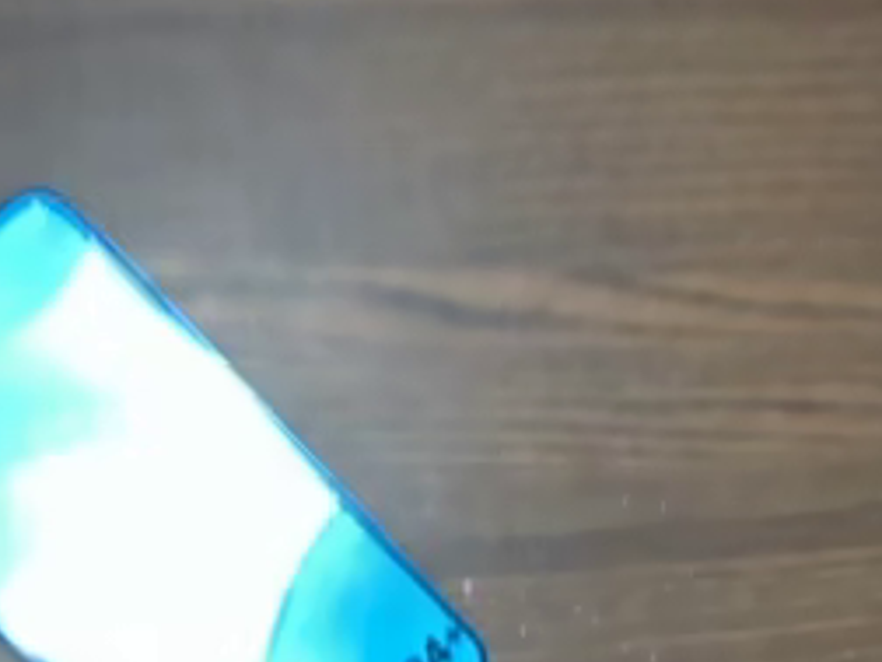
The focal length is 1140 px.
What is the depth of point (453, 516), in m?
0.296
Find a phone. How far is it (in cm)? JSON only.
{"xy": [26, 411], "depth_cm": 24.8}
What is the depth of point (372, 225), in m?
0.295
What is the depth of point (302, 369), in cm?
28.3
